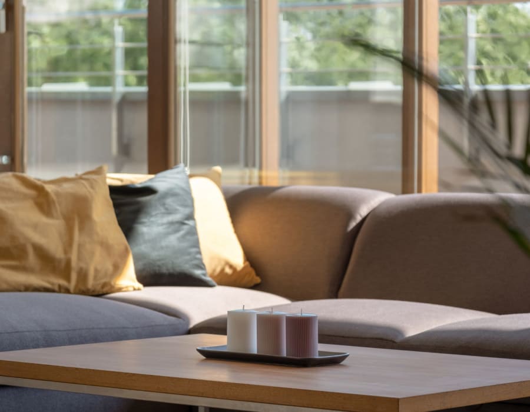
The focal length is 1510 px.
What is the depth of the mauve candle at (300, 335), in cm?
317.3
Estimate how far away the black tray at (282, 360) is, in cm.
313.2
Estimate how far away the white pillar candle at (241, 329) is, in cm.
328.6
